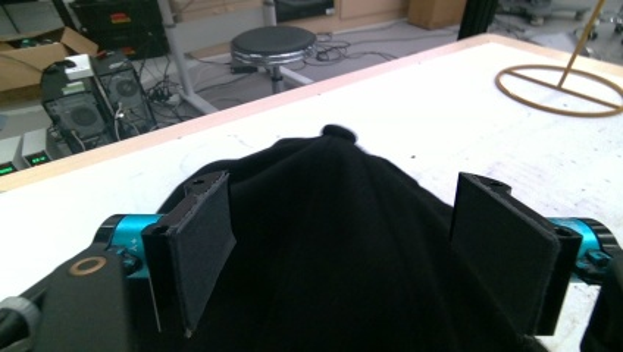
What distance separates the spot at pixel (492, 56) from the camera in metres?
about 0.6 m
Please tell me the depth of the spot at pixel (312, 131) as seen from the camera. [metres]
about 0.4 m
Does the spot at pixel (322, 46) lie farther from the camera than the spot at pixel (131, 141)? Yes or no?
yes
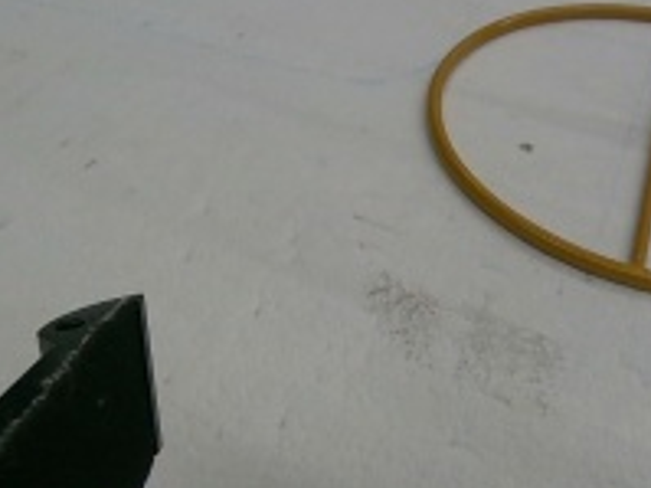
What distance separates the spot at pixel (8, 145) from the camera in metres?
about 0.2 m
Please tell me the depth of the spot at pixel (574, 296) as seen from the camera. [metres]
about 0.2 m
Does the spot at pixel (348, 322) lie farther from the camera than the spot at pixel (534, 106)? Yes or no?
no
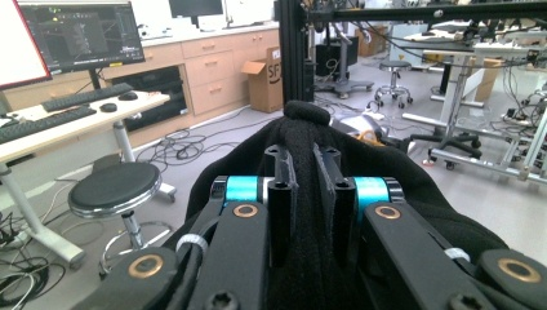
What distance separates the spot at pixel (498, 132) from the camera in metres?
about 2.2 m
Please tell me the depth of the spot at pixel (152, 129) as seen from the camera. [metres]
about 2.5 m
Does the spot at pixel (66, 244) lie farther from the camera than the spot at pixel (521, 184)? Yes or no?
no
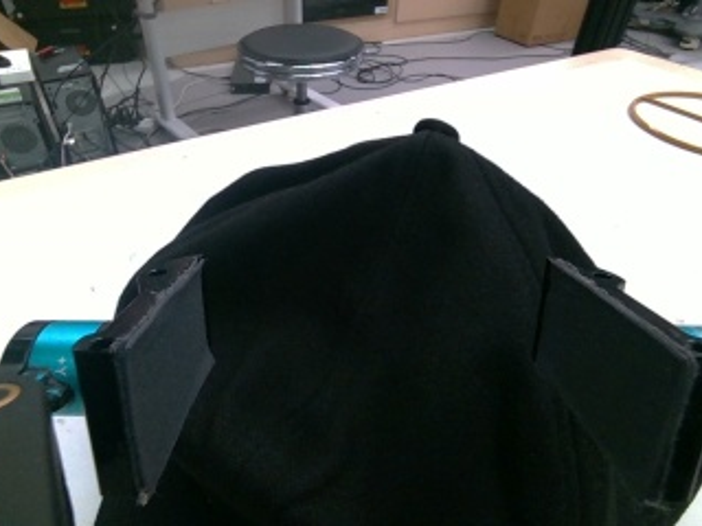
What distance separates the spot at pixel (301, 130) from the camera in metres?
about 0.5 m
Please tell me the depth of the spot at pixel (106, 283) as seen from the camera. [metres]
about 0.3 m
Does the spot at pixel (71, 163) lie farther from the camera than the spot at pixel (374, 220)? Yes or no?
yes
